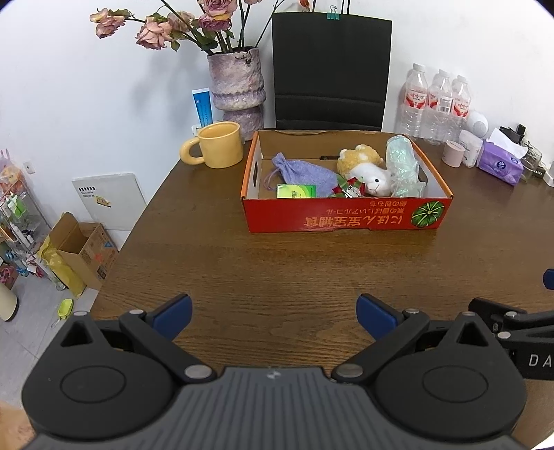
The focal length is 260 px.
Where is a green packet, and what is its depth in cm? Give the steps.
Pixel: (285, 191)
Edges: (277, 191), (315, 191)
Size in pixels = 315 - 277 = 38 px
Physical size: about 6.4 cm
Depth = focal length * physical size / size in pixels = 260 * 6.4 / 38 = 43.8 cm
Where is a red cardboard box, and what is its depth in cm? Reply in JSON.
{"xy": [268, 213], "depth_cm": 37.1}
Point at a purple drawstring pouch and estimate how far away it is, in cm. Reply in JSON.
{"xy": [295, 171], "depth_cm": 47.8}
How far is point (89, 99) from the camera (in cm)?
66.5
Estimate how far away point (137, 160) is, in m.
0.848
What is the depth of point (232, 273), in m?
0.355
